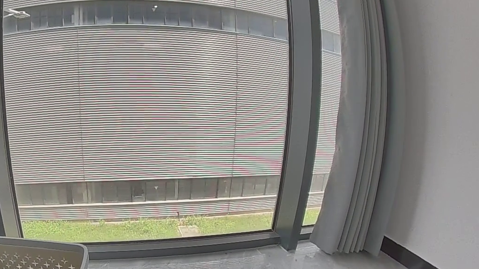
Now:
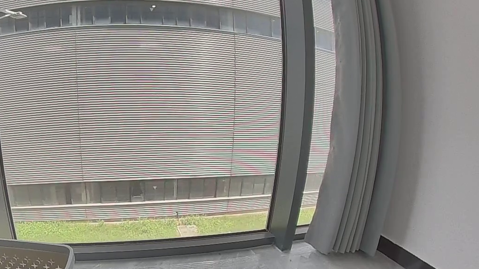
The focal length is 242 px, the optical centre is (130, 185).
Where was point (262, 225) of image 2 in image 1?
[266, 225]
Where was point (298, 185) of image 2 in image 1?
[303, 186]
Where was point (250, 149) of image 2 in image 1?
[250, 152]
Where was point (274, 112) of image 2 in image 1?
[277, 114]
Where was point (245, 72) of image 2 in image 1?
[253, 73]
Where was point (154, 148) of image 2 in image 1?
[163, 148]
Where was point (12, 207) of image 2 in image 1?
[18, 207]
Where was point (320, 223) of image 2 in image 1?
[325, 224]
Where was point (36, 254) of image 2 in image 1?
[48, 253]
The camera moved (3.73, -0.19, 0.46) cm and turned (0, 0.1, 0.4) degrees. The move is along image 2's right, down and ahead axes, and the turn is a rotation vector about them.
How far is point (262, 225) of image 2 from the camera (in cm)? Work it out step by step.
In image 1: (266, 225)
Lens distortion: too large to triangulate
Estimated depth: about 128.8 cm
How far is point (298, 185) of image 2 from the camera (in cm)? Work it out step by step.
In image 1: (303, 186)
Lens distortion: too large to triangulate
Estimated depth: about 104.6 cm
